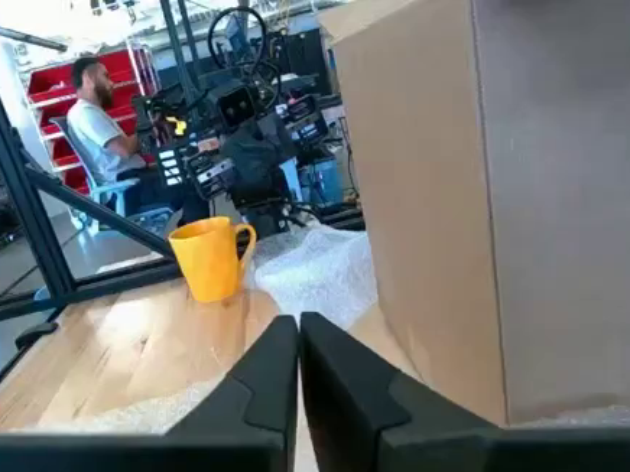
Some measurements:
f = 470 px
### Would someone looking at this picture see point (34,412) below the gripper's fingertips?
Yes.

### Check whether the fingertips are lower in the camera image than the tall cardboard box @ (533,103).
Yes.

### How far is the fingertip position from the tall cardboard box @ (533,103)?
It measures 138 mm.

